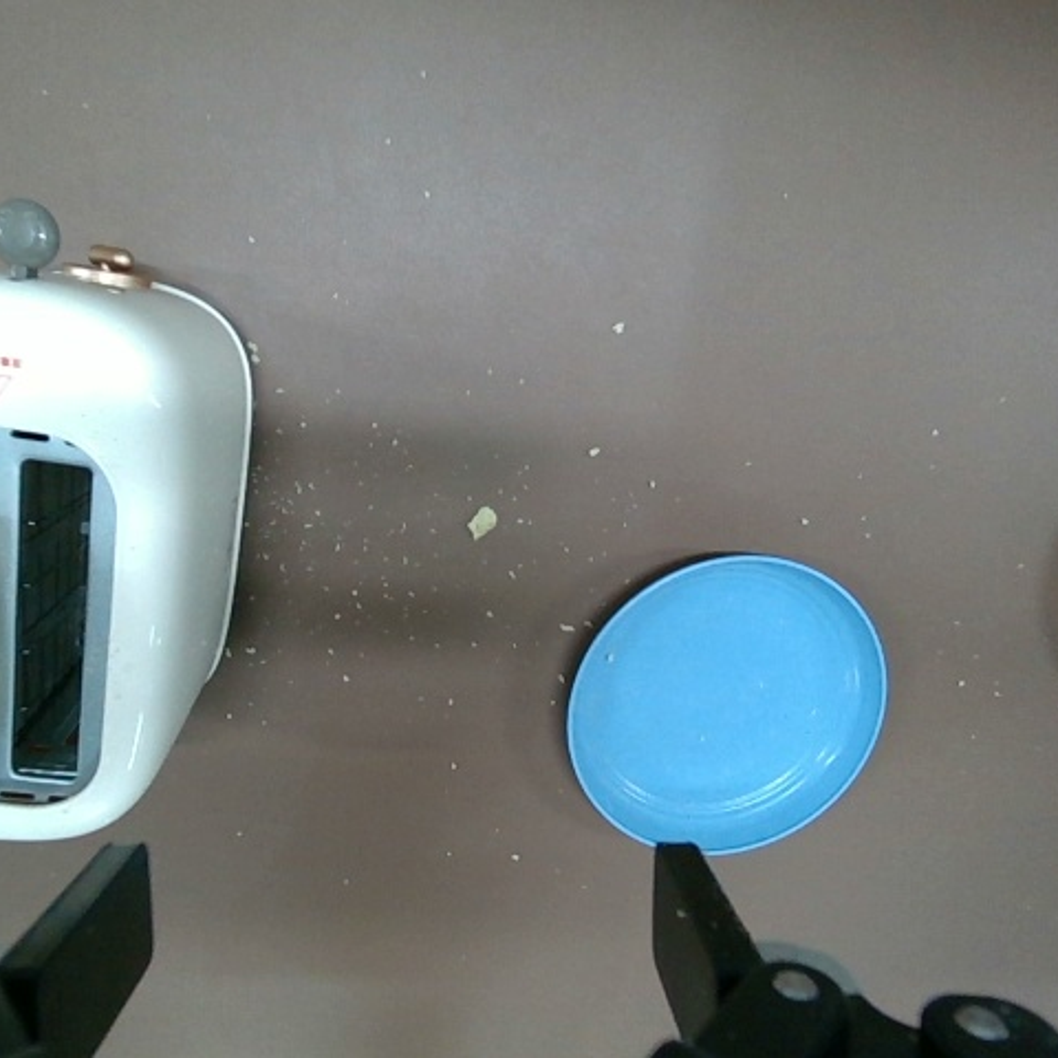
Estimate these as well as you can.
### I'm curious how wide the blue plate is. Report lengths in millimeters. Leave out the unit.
197

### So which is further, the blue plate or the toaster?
blue plate

